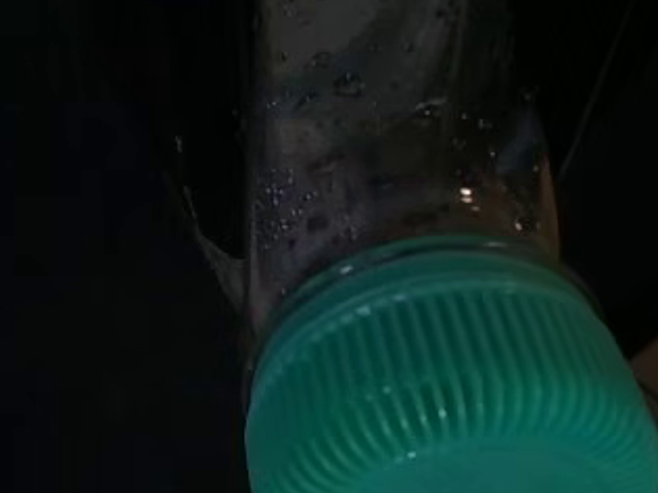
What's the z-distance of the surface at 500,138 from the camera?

about 7.7 cm

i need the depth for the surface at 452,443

about 6.1 cm

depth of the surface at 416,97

about 7.6 cm

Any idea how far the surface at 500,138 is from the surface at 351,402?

about 2.9 cm

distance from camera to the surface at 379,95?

about 7.6 cm

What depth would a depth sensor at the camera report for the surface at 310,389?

about 6.9 cm

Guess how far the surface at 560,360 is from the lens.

about 6.5 cm

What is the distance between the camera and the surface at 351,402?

about 6.4 cm

